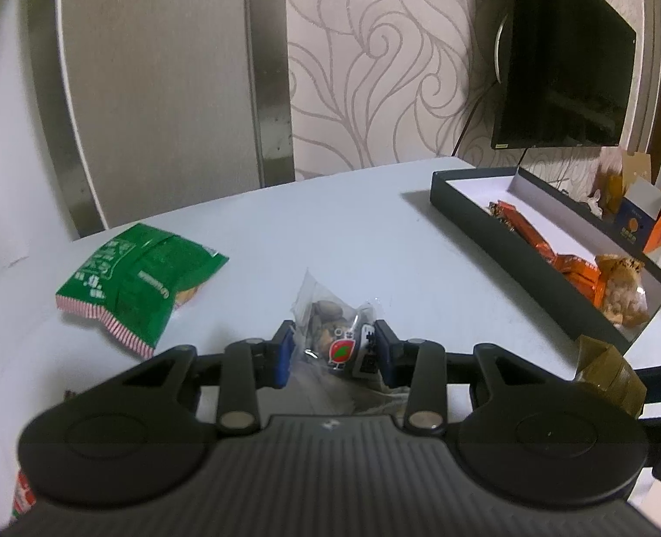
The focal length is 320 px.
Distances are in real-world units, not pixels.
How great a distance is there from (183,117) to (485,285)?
0.449 meters

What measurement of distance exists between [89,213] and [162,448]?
0.522m

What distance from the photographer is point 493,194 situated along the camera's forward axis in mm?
422

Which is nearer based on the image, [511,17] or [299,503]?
[299,503]

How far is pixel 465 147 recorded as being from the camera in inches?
27.38

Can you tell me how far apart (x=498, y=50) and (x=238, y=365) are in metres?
0.754

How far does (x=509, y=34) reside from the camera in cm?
47.5

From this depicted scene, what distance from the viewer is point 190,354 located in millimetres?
91

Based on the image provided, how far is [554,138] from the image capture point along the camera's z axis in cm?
68.7

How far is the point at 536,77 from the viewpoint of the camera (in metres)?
0.538

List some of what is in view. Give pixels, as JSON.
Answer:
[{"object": "clear nut packet", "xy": [334, 325]}]

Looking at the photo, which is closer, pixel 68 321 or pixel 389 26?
pixel 68 321

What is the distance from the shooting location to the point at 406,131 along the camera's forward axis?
617mm

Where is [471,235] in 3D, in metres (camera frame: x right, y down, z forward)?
(0.158, -0.036, 0.336)

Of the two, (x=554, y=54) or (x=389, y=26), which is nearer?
(x=389, y=26)

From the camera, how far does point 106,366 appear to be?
0.680 ft

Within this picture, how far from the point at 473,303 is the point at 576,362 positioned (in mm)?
111

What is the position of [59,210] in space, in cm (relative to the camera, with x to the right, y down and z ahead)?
(-48.3, -9.3, 41.3)
